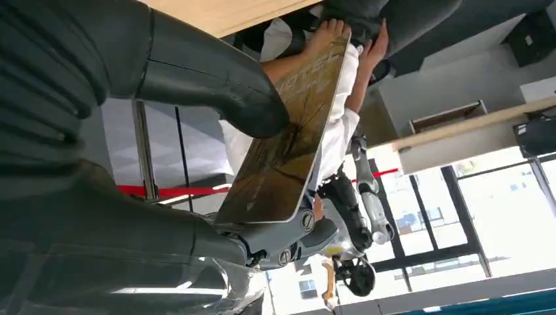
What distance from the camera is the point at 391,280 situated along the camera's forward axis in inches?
200.66

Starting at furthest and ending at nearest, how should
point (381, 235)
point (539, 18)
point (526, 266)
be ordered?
point (526, 266), point (539, 18), point (381, 235)

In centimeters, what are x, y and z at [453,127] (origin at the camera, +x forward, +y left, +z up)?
(227.7, -141.4, 25.8)

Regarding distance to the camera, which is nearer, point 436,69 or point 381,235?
point 381,235

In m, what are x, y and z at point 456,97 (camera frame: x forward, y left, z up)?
(2.729, -1.729, 0.602)

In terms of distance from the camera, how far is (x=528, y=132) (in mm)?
2329

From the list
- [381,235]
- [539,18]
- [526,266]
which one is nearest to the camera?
[381,235]

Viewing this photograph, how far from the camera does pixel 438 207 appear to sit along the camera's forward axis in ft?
16.715

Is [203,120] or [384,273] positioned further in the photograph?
[384,273]

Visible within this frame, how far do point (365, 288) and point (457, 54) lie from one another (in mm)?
2368

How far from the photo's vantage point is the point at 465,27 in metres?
2.389

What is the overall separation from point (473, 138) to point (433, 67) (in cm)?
83.1

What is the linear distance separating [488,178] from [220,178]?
4.853 meters

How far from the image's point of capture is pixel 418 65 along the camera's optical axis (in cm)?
280.2

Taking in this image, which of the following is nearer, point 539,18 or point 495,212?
point 539,18

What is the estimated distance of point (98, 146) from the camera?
3.765 ft

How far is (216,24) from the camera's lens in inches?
21.89

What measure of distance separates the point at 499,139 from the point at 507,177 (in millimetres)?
3177

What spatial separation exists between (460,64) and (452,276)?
380.3 cm

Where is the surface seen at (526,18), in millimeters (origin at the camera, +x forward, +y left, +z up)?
(2504, -2203, 1253)

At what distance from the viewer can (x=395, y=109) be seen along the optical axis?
284.4 centimetres

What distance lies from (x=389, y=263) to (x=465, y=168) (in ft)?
7.247

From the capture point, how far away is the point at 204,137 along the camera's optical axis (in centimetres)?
348.9
